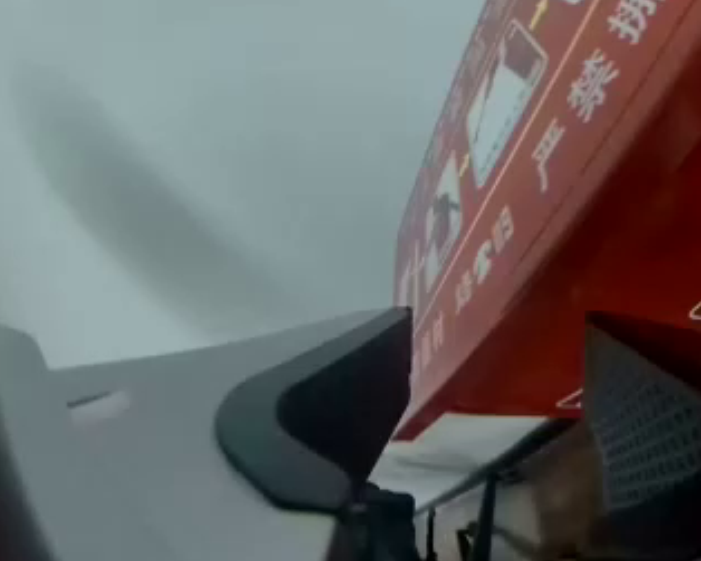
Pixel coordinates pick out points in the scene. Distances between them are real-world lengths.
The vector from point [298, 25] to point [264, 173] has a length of 17.2 centimeters.
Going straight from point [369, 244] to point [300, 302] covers 18.5 centimeters.
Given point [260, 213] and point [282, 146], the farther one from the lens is point [260, 213].
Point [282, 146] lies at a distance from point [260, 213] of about 11.3 centimeters.
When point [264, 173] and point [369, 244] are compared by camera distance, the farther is point [369, 244].
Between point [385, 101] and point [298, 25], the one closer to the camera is point [298, 25].
